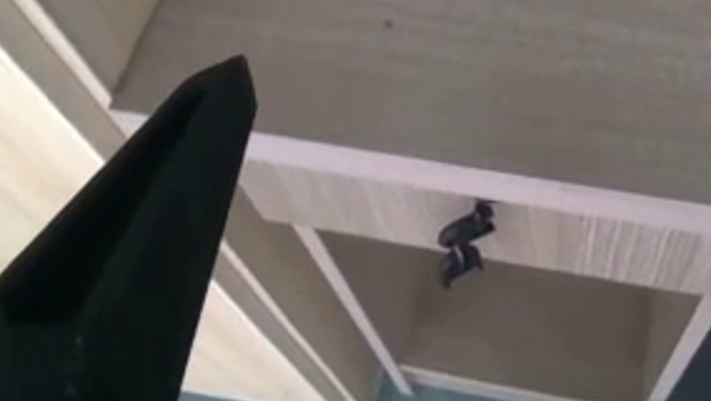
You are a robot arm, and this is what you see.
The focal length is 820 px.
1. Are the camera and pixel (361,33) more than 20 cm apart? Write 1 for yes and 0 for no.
1
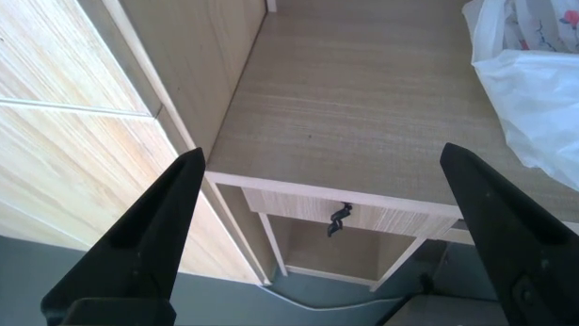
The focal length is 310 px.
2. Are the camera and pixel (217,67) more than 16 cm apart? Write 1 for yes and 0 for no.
1
